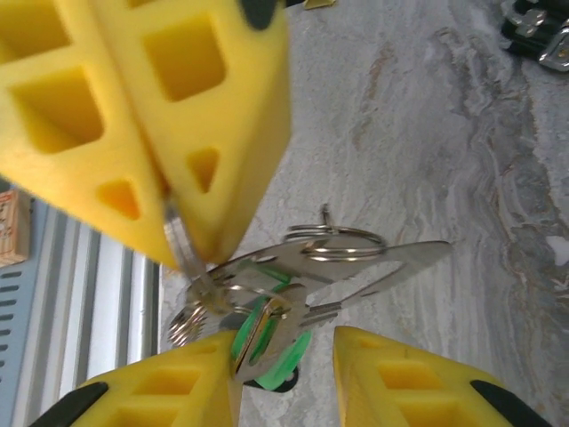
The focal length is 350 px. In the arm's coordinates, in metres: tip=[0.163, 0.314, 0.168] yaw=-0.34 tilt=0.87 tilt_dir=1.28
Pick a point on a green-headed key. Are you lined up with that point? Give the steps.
Green-headed key: pixel (277, 360)
Spot straight below the gripper: (289, 345)
Gap right in the image ≈ -0.004 m
Gap up in the image ≈ -0.004 m
Image right, in the arm's axes = (cos(yaw), sin(yaw)) = (cos(-0.34), sin(-0.34)) = (0.943, -0.333)
Image up, in the arm's axes = (-sin(yaw), cos(yaw)) = (0.333, 0.943)
Move = gap right · image right + gap up · image up = -0.004 · (0.943, -0.333) + (-0.004) · (0.333, 0.943) = (-0.005, -0.002) m
Target = tip + move = (0.163, 0.314) + (-0.005, -0.002) = (0.158, 0.312) m
Length of the move = √((-0.005)² + (-0.002)²) = 0.005 m
Lined up (within 0.02 m)? 0.005 < 0.02, so yes
